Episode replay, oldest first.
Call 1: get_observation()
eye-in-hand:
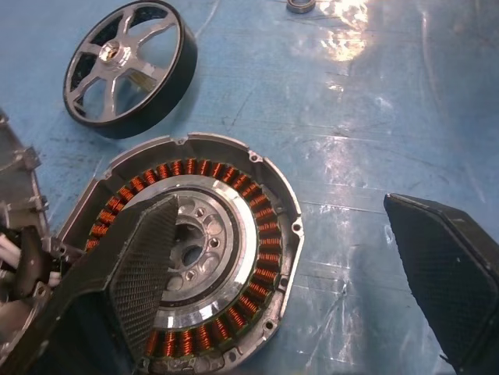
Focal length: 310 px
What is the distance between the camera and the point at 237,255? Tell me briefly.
11.3 centimetres or so.

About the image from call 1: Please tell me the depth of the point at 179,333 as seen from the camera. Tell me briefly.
Somewhere near 10.4 centimetres.

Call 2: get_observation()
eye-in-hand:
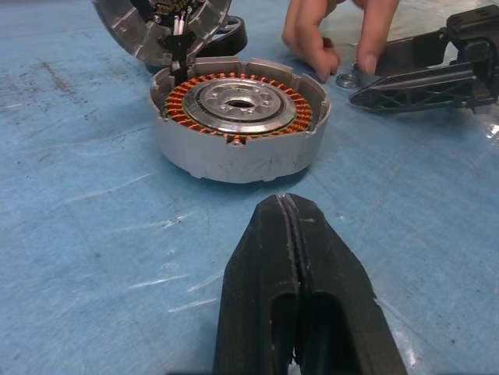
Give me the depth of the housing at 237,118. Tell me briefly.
15.5 centimetres, roughly.

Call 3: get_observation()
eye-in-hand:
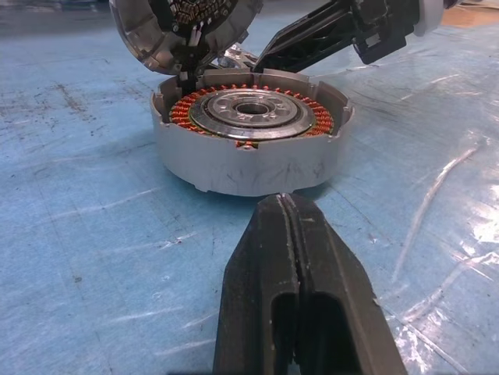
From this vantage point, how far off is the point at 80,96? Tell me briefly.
Roughly 21.8 centimetres from the viewpoint.

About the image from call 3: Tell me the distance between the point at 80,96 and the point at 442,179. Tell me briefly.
The distance is about 23.8 centimetres.

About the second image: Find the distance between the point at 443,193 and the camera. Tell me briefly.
17.2 centimetres from the camera.

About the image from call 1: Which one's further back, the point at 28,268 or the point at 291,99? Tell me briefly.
The point at 291,99 is the more distant one.

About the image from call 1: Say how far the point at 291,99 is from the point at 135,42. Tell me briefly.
Just about 9.3 centimetres.

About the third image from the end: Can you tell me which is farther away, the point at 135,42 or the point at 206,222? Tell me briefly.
The point at 135,42 is the more distant one.

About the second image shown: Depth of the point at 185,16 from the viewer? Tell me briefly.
Around 16.8 centimetres.

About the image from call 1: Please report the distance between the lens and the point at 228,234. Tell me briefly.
11.6 centimetres from the camera.

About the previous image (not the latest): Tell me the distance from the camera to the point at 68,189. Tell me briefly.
Its depth is about 14.4 centimetres.

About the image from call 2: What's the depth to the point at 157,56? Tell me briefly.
The point at 157,56 sits about 16.3 centimetres away.

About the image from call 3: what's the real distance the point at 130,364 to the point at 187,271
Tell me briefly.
About 3.2 centimetres apart.

